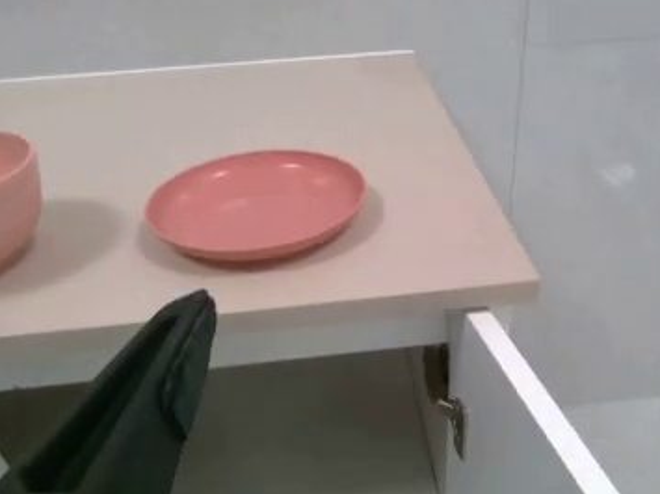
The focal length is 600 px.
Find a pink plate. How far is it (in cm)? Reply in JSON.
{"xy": [257, 205], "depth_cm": 49.1}
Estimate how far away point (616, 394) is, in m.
1.390
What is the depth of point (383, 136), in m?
0.578
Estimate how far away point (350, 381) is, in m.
0.801
